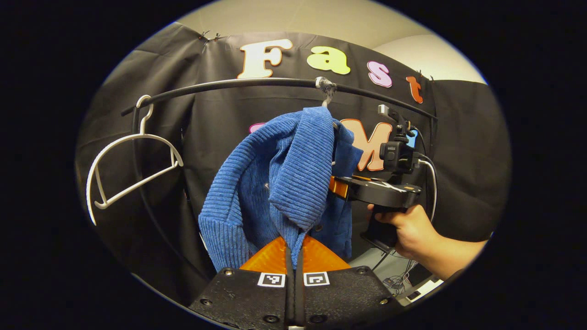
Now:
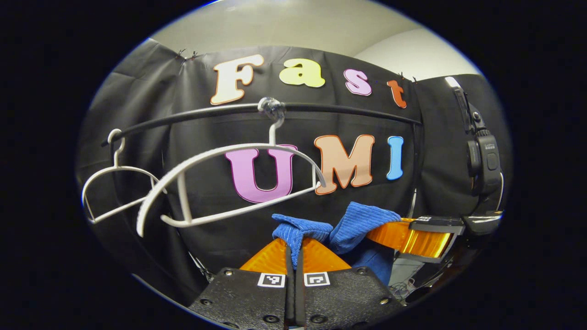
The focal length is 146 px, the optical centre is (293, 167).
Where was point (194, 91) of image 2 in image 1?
[219, 69]
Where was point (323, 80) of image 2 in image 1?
[348, 69]
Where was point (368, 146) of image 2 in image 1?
[385, 134]
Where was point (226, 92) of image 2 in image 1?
[254, 71]
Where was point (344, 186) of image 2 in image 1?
[361, 168]
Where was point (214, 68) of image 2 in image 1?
[240, 49]
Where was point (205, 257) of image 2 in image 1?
hidden
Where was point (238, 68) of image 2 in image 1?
[266, 50]
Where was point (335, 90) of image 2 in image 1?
[359, 79]
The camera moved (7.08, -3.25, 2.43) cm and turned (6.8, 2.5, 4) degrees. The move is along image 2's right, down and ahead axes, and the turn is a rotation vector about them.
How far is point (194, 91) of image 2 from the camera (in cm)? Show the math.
Same point in image 1: (219, 69)
Lens distortion: too large to triangulate
Depth by eye ≈ 51.0 cm
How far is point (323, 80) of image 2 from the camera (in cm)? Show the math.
Same point in image 1: (348, 69)
Lens distortion: too large to triangulate
Depth by eye ≈ 61.6 cm
